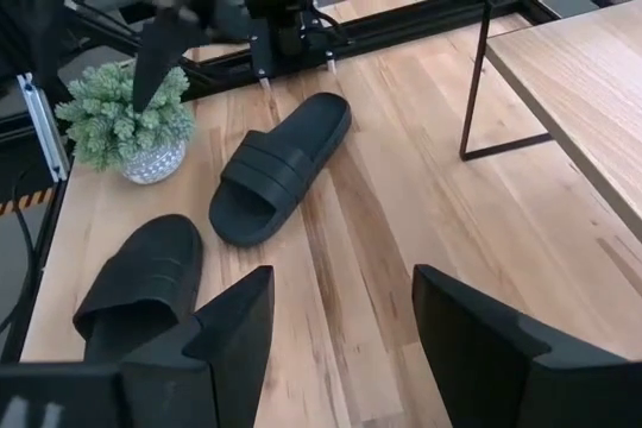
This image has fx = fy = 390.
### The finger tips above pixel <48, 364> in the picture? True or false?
true

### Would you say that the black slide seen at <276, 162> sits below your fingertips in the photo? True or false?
false

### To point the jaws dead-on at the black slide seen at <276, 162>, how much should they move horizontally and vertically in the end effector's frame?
left: 50 mm, down: 40 mm

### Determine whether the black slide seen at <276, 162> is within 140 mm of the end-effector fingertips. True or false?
false

